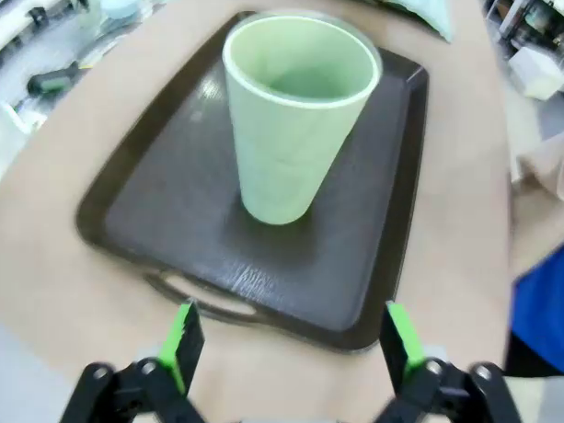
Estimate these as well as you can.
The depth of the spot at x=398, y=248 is twenty-eight centimetres.
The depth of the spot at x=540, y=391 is one hundred four centimetres.
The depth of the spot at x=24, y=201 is twenty-nine centimetres.
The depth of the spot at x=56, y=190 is thirty centimetres.
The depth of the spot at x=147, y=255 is twenty-eight centimetres.
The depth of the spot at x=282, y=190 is twenty-four centimetres.
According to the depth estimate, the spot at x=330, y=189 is thirty-two centimetres from the camera.
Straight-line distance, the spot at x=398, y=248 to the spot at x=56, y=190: thirty-five centimetres.
